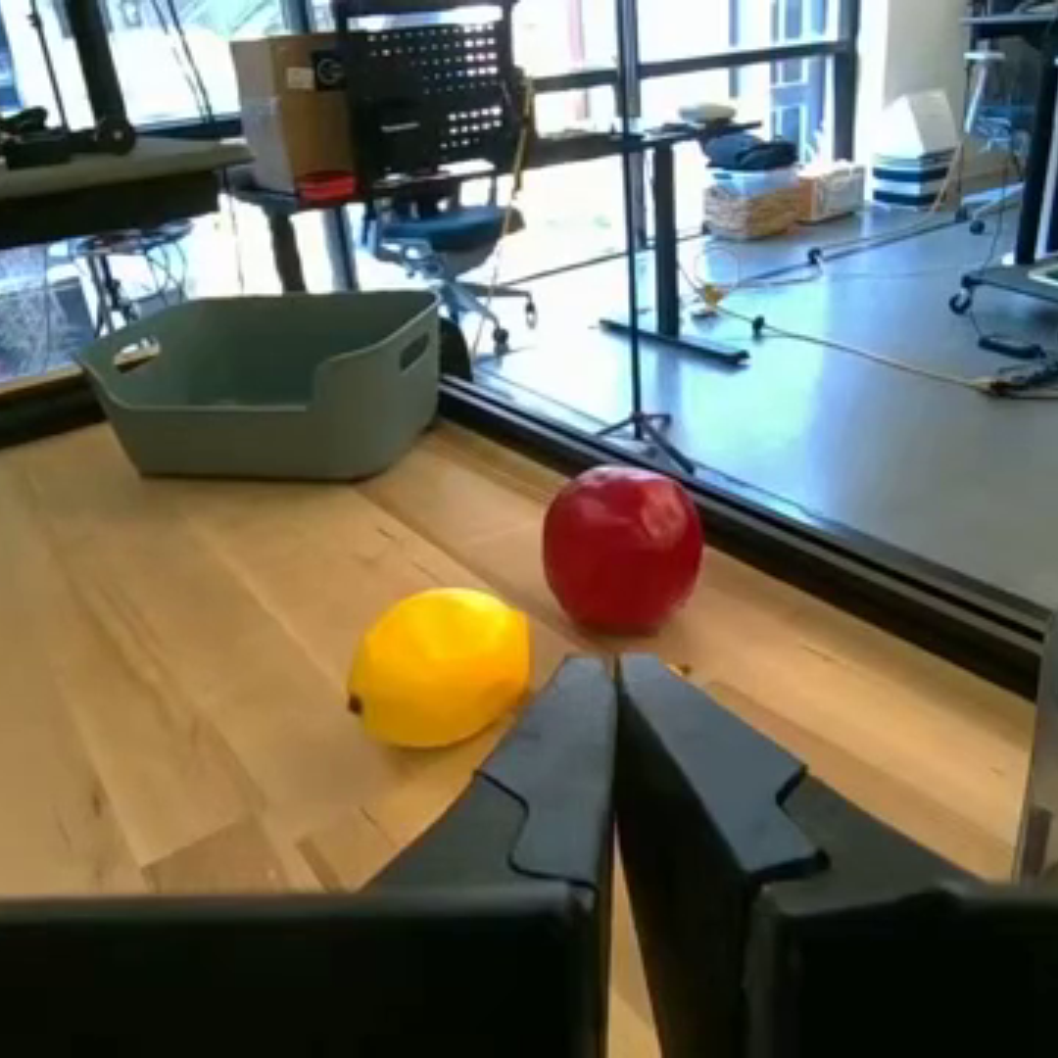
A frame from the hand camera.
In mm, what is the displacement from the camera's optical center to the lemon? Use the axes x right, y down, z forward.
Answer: [-31, 45, 317]
